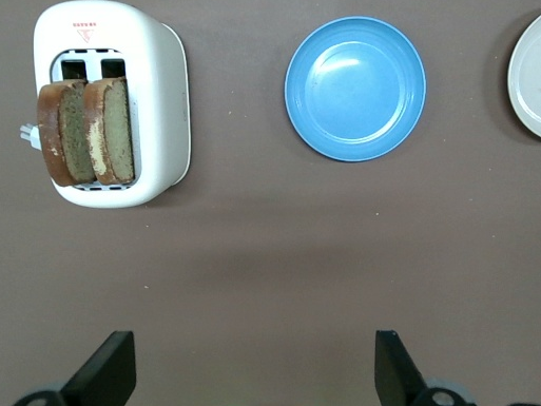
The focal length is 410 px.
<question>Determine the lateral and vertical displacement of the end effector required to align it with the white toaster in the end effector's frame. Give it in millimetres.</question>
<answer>124mm left, then 143mm up</answer>
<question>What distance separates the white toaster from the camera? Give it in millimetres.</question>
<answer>442mm</answer>
